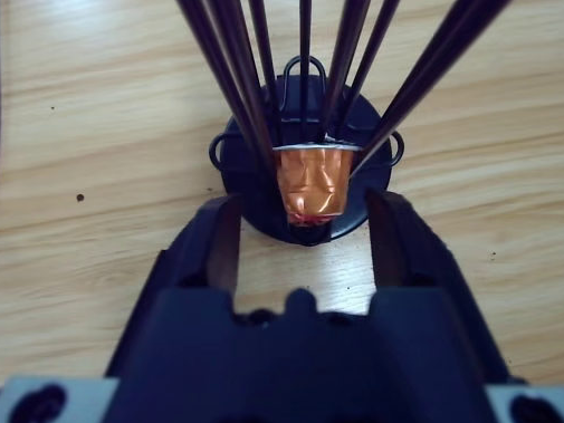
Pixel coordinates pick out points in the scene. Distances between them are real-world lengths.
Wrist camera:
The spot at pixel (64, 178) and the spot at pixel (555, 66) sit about 34.0 centimetres from each other.
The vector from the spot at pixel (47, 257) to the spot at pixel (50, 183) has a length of 4.8 centimetres.
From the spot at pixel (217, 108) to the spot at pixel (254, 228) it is 8.4 centimetres.
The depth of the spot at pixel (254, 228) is 21.6 centimetres.
